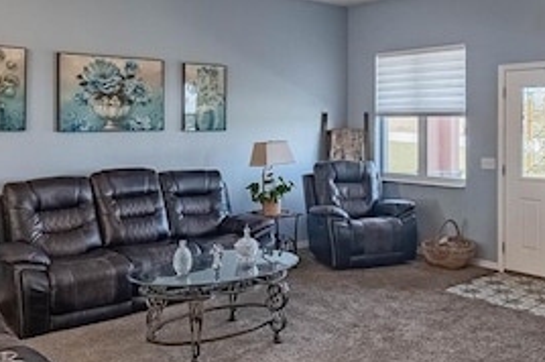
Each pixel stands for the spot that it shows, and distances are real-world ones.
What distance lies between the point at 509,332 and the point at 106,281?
296 centimetres

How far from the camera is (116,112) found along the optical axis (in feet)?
18.9

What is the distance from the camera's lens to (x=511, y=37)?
18.9ft

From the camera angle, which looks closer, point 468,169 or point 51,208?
point 51,208

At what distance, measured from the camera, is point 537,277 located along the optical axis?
223 inches

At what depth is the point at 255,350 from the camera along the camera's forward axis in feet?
13.1

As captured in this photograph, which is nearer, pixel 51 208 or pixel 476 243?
pixel 51 208

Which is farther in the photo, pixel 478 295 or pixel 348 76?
pixel 348 76

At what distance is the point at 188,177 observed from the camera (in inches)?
231

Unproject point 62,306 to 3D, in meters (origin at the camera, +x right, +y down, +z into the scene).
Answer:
(-1.49, 0.88, 4.48)

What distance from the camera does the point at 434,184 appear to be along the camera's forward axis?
6.64 meters

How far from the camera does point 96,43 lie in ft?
18.4

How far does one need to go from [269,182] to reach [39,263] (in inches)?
102

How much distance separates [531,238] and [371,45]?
9.85ft

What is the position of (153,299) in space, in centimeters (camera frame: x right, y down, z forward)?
(-75, 75, 400)

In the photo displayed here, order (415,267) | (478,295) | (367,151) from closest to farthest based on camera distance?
1. (478,295)
2. (415,267)
3. (367,151)

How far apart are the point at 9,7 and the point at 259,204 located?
3.09 m

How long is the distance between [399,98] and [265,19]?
1.84m

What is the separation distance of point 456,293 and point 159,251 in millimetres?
2547

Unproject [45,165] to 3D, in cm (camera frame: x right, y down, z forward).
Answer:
(-198, -16, 545)

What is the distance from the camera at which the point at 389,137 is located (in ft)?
23.8

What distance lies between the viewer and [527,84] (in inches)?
223

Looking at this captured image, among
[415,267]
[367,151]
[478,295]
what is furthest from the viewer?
[367,151]
